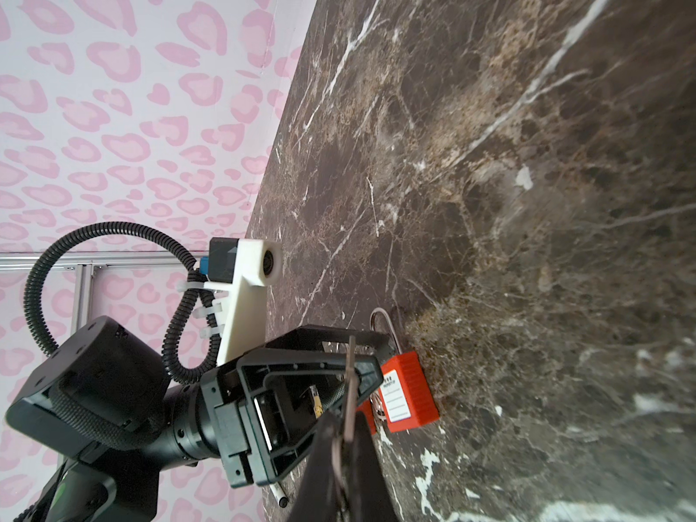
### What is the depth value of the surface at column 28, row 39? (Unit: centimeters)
Around 36.3 cm.

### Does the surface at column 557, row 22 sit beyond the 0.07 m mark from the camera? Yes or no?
Yes.

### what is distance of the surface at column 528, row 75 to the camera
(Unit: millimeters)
Around 150 mm.

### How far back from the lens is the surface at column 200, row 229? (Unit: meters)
Around 0.803 m.

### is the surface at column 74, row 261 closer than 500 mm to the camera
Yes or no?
No.

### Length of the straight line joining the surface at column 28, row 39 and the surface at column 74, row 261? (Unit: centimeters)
Around 56.2 cm.

